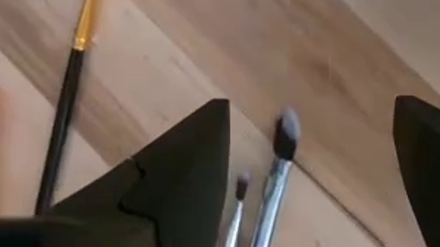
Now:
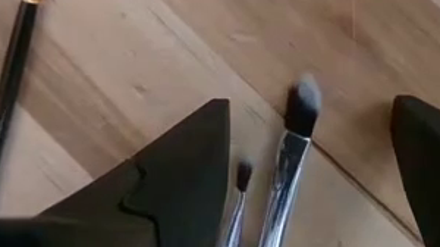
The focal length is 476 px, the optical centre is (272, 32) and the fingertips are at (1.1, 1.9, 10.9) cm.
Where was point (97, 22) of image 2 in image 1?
[128, 63]
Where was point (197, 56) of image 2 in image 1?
[204, 92]
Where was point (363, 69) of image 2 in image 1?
[335, 106]
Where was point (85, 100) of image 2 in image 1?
[121, 125]
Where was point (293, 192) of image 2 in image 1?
[278, 203]
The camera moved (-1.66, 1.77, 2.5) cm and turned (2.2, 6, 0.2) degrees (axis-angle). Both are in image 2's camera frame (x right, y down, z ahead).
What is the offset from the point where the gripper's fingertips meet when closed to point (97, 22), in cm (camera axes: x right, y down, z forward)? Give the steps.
Match in image 1: (128, 63)
Lens distortion: small
Without the rotation = (128, 63) rotated by (-2.2, -6, -0.2) degrees = (71, 84)
Shift in y = 84 - 22 = 62 px
Pixels from centre = 84 - 32 = 52 px
Depth = (focal length * move down - pixels from centre * move ahead) / shift = (476 * 1.77 - 52 * 2.5) / 62 = (842.52 - 130) / 62 = 712.52 / 62 = 11.5 cm
Right of the camera = (x - centre x) * depth / focal length = (97 - 272) * 11.5 / 476 = -4.2 cm
Down from the camera = (y - centre y) * depth / focal length = (22 - 32) * 11.5 / 476 = -0.2 cm
From the fingertips = (right, down, depth) - fingertips = (-4.2, -0.2, 11.5) - (1.1, 1.9, 10.9) = (-5.3, -2.1, 0.6) cm
Would closing now pinch that exact spot? no
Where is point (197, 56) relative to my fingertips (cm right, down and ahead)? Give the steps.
Match in image 1: (204, 92)
Lens distortion: small
Without the rotation = (204, 92) rotated by (-2.2, -6, -0.2) degrees = (152, 112)
Shift in y = 112 - 56 = 56 px
Pixels from centre = 112 - 32 = 80 px
Depth = (focal length * move down - pixels from centre * move ahead) / shift = (476 * 1.77 - 80 * 2.5) / 56 = (842.52 - 200) / 56 = 642.52 / 56 = 11.5 cm
Right of the camera = (x - centre x) * depth / focal length = (197 - 272) * 11.5 / 476 = -1.8 cm
Down from the camera = (y - centre y) * depth / focal length = (56 - 32) * 11.5 / 476 = 0.6 cm
From the fingertips = (right, down, depth) - fingertips = (-1.8, 0.6, 11.5) - (1.1, 1.9, 10.9) = (-2.9, -1.3, 0.6) cm
Would closing now pinch that exact spot? maybe
